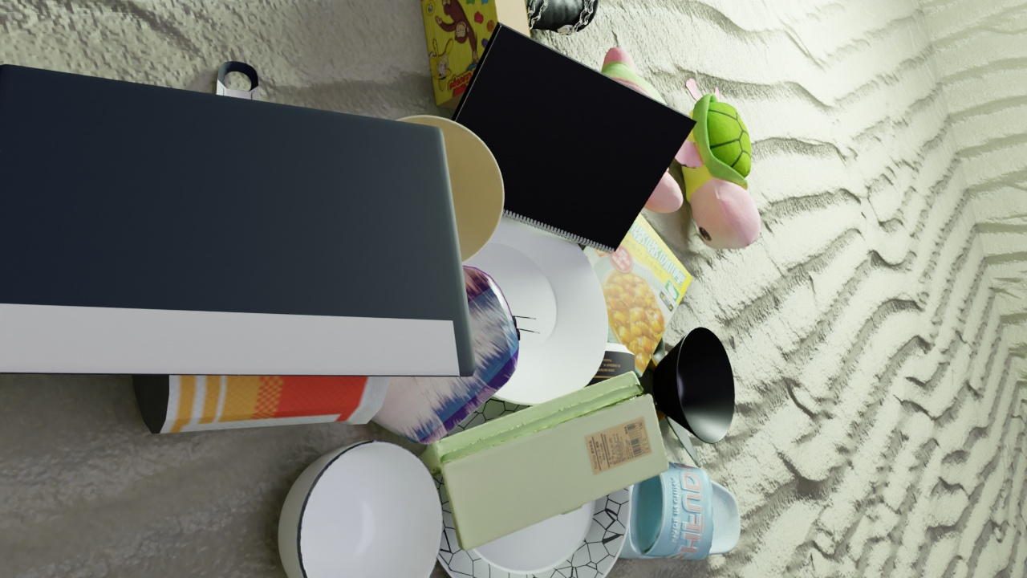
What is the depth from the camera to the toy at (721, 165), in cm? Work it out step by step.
Edges: (694, 79), (714, 248)
Actual span parallel to the image plane ≈ 21.7 cm
Span in pixels = √((714 − 694)² + (248 − 79)²) = 170 px
Focal length ≈ 740 px
Depth = focal length × actual span / span in pixels = 740 × 21.7 / 170 = 94.5 cm
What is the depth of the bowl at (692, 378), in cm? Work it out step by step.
Edges: (705, 328), (706, 442)
Actual span parallel to the image plane ≈ 12.5 cm
Span in pixels = √((706 − 705)² + (442 − 328)²) = 114 px
Depth = focal length × actual span / span in pixels = 740 × 12.5 / 114 = 81.1 cm
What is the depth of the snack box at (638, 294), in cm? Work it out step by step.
Edges: (586, 248), (661, 341)
Actual span parallel to the image plane ≈ 12.7 cm
Span in pixels = √((661 − 586)² + (341 − 248)²) = 119 px
Depth = focal length × actual span / span in pixels = 740 × 12.7 / 119 = 79.0 cm
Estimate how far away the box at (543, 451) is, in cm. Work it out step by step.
Edges: (447, 499), (658, 419)
Actual span parallel to the image plane ≈ 18.1 cm
Span in pixels = √((658 − 447)² + (499 − 419)²) = 226 px
Depth = focal length × actual span / span in pixels = 740 × 18.1 / 226 = 59.3 cm
